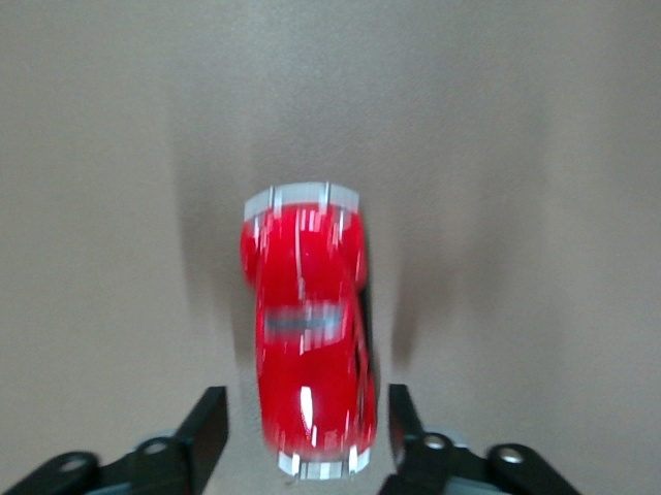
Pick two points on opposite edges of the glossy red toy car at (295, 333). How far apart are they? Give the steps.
Physical span: about 4.0 cm
Opposite edges: (255, 338), (363, 326)
Span in the image = sqrt((363 - 255)^2 + (338 - 326)^2) = 109 px
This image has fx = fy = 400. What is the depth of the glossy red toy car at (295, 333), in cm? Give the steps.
Distance = focal length * physical span / span in the image = 400 * 4.0 / 109 = 14.7 cm
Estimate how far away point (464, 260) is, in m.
0.159
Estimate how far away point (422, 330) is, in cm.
16.5
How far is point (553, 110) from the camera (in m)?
0.148
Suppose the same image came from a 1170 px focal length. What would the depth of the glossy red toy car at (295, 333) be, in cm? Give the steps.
Distance = focal length * physical span / span in the image = 1170 * 4.0 / 109 = 42.9 cm
